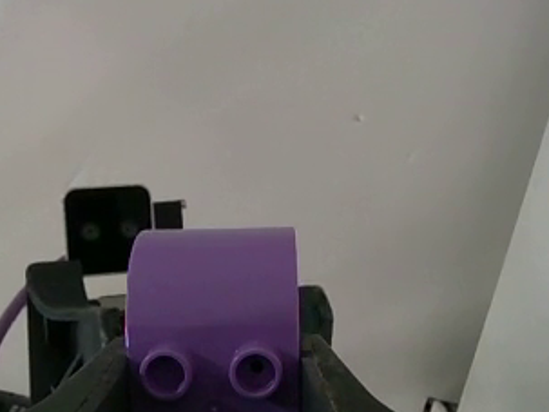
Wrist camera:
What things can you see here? A purple toy brick, black gripper parts, a pale surface
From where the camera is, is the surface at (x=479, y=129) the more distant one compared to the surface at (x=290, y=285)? Yes
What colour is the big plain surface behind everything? Pale grey or off-white
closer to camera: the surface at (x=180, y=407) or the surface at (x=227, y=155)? The surface at (x=180, y=407)
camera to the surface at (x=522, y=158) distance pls 75.3cm
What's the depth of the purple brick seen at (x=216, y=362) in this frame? 12.3cm
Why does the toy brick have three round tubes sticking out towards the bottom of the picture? It actually shows two round tubes there, not three.
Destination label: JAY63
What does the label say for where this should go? The destination label says JAY63.
